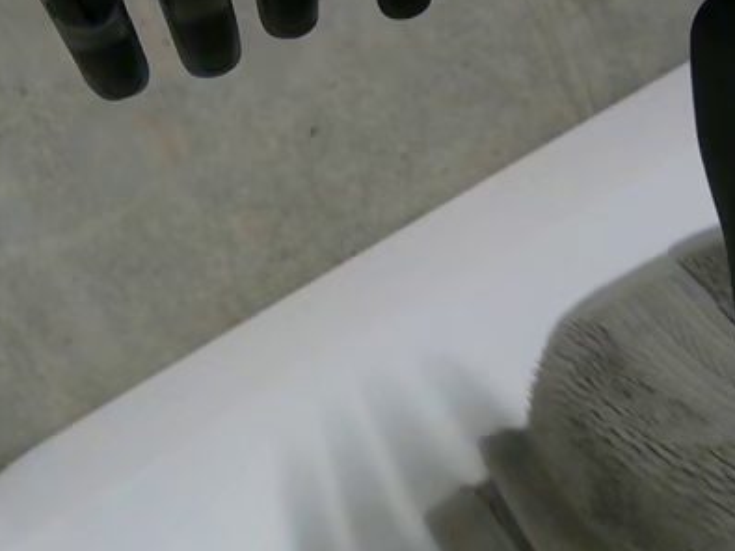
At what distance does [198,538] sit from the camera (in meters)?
0.317

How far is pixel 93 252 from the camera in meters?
0.555

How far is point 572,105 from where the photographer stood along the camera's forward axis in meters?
0.593

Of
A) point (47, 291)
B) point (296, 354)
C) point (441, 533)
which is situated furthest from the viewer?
point (47, 291)

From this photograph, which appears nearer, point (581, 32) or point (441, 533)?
point (441, 533)

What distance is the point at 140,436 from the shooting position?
46.8 centimetres

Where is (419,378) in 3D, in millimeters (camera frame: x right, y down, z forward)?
(25, 49, 345)

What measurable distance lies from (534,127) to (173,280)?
31.1 cm

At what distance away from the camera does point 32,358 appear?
0.566 meters

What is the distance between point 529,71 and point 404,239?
0.171 m

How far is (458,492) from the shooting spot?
251 millimetres

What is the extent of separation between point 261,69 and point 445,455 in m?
0.362

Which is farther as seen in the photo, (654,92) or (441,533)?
(654,92)

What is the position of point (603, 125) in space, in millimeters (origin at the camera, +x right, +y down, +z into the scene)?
(181, -115, 548)

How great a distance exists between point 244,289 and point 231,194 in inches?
2.94

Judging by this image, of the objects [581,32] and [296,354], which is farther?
[581,32]

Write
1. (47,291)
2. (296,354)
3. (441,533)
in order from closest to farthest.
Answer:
(441,533), (296,354), (47,291)

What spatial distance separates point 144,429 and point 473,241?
9.65 inches

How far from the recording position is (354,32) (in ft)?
1.804

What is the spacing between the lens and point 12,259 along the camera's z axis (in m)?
0.547

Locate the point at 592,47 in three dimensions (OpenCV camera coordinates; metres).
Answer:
(0.184, -0.186, 0.585)

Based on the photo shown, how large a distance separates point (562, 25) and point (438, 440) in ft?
1.354

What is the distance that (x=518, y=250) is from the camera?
42.3cm
